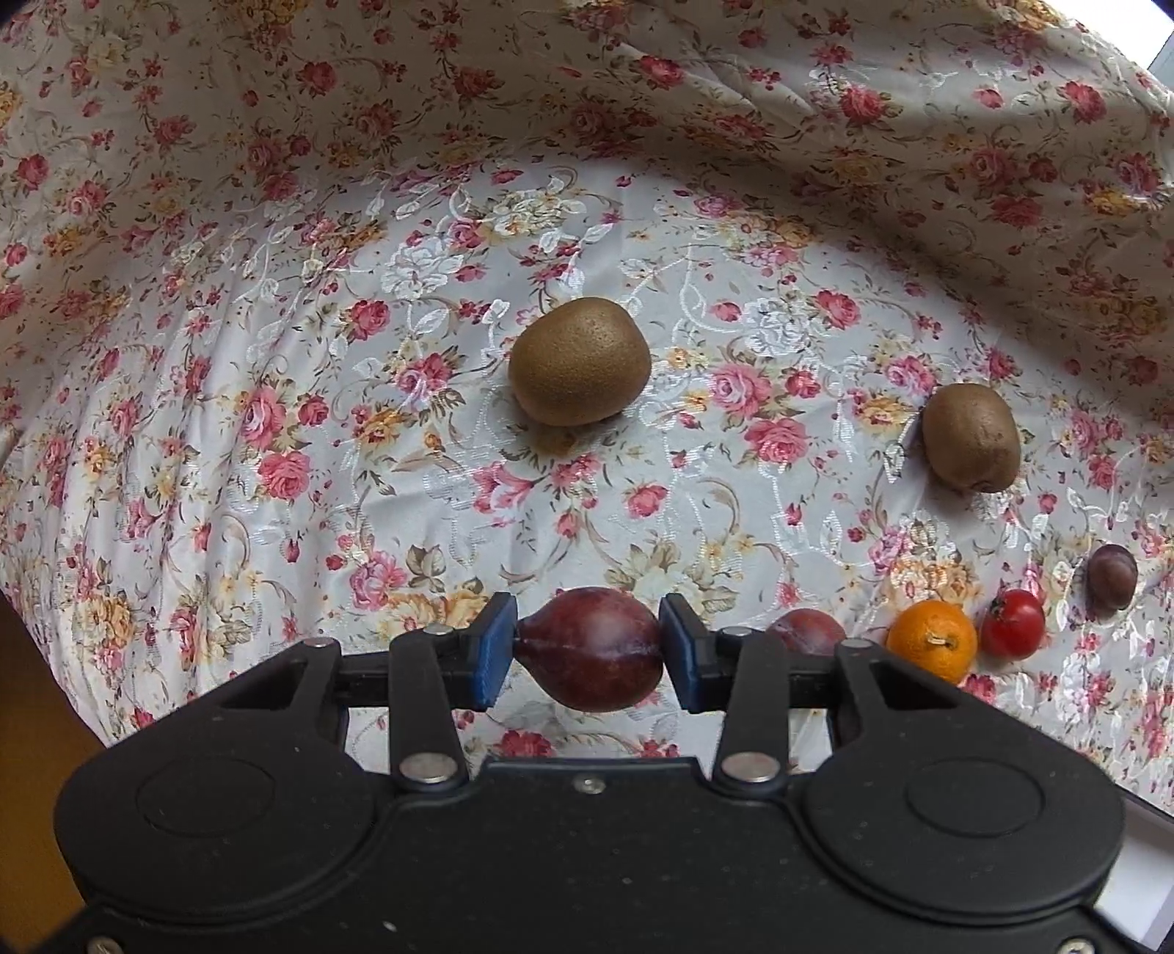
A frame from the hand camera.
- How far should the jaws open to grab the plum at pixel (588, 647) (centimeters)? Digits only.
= 3.3
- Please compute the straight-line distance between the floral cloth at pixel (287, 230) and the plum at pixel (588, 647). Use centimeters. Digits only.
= 32.2
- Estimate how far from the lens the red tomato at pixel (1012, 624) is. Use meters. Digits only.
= 0.191
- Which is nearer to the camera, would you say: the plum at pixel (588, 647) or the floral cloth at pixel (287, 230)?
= plum
